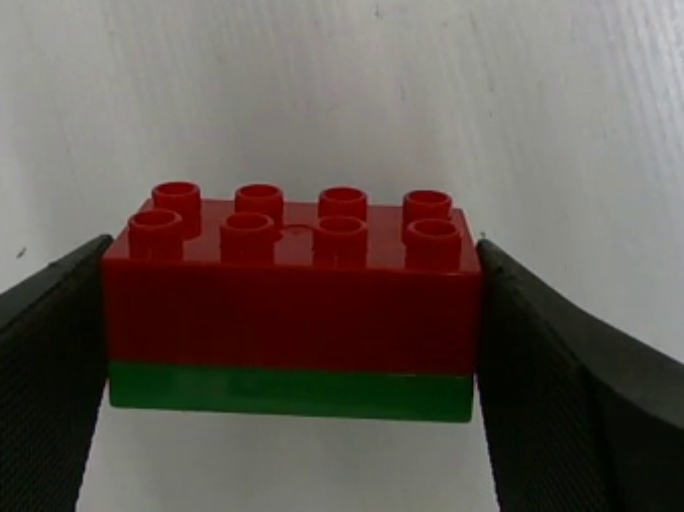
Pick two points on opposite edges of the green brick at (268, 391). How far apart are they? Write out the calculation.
Real size ≈ 6.1 cm
Opposite edges: (109, 385), (473, 399)
Size in pixels = sqrt((473 - 109)^2 + (399 - 385)^2) = 364 px
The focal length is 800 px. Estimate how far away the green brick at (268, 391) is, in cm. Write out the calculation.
Depth = focal length * real size / size in pixels = 800 * 6.1 / 364 = 13.4 cm
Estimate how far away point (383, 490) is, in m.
0.242
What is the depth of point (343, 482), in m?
0.244
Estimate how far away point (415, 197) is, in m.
0.154
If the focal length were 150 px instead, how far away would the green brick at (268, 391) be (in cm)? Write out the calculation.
Depth = focal length * real size / size in pixels = 150 * 6.1 / 364 = 2.5 cm
